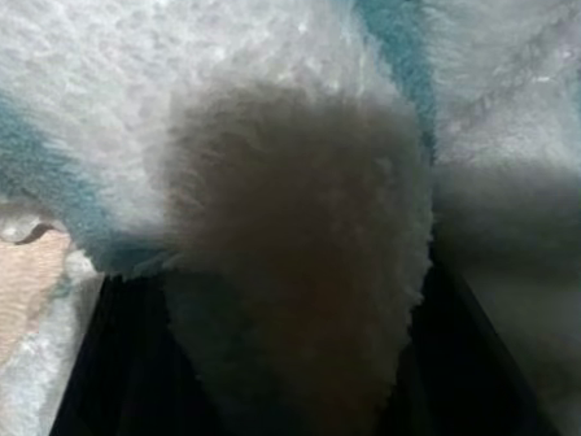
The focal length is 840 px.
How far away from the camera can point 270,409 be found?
0.088 meters

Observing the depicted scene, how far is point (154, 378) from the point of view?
8.7 centimetres

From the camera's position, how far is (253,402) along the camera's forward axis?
0.088 metres

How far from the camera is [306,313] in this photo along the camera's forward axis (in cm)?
8.7

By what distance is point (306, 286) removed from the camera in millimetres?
87
